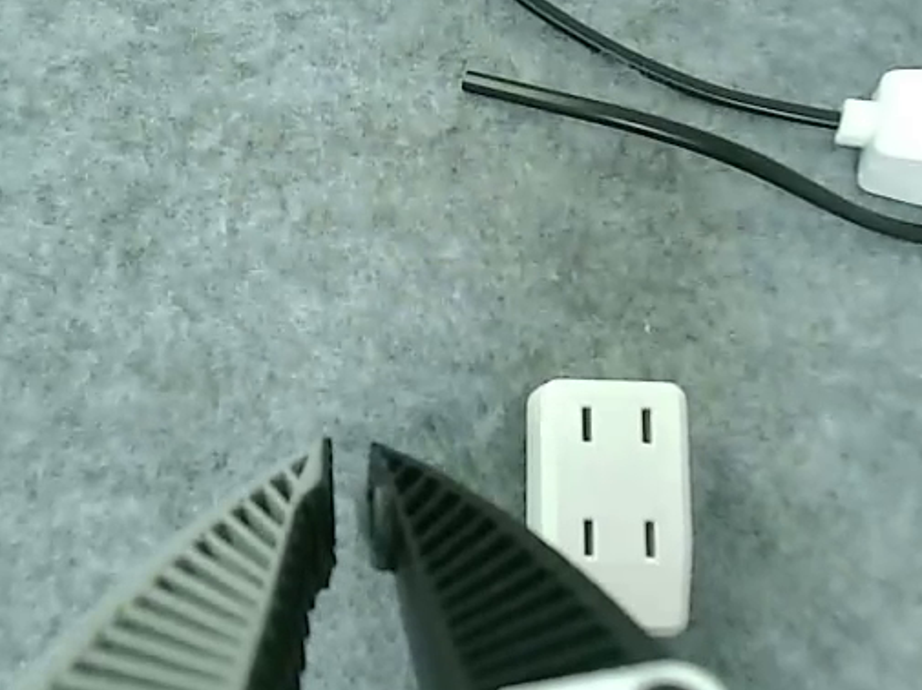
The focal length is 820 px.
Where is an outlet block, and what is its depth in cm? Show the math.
Position in the image: (608, 495)
Edge pixels: (526, 507), (691, 507)
Apparent size = 691 − 526 = 165 px
Real size ≈ 3.2 cm
Depth = focal length × real size ÷ apparent size = 820 × 3.2 ÷ 165 = 15.9 cm
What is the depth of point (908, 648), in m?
0.18
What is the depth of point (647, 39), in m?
0.22
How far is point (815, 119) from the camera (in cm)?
21.7
